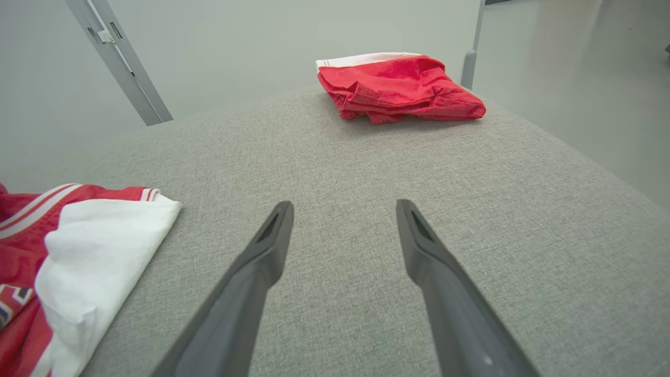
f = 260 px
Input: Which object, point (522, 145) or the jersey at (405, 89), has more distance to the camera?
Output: The jersey at (405, 89)
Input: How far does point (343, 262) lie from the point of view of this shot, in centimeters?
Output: 17.6 cm
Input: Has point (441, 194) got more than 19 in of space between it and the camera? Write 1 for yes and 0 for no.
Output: 0
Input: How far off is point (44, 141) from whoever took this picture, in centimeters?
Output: 66.1 cm
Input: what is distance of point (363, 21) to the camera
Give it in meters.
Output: 0.711 m
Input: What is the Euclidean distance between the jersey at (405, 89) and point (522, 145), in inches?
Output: 5.2 in
